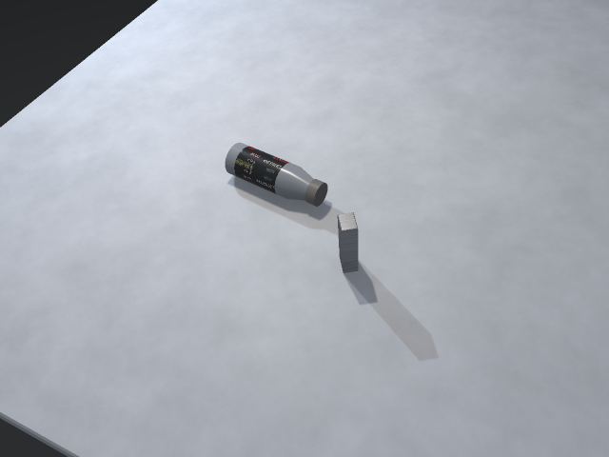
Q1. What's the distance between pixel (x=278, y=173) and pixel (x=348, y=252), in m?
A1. roughly 0.143 m

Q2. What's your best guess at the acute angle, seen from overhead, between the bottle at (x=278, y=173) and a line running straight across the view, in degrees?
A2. roughly 34°

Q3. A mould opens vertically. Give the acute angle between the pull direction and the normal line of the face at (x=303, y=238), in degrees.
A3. roughly 0°

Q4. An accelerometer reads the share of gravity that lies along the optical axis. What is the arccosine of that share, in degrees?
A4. roughly 41°

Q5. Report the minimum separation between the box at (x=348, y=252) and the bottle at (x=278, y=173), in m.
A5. roughly 0.071 m

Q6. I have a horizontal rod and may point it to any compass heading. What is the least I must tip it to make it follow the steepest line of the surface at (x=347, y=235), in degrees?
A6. roughly 89°

